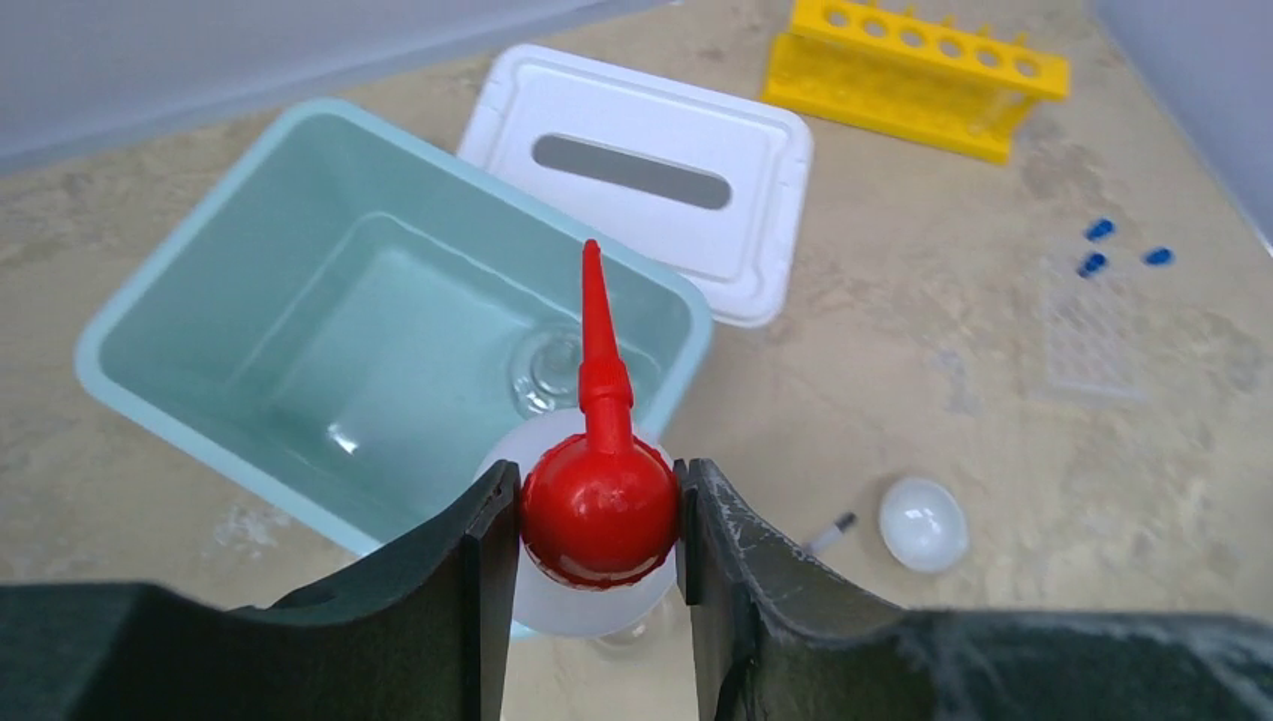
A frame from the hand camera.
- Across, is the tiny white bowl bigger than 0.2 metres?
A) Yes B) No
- B)
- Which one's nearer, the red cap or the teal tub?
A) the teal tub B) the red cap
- B)
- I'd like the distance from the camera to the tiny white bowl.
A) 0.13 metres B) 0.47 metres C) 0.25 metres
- B)
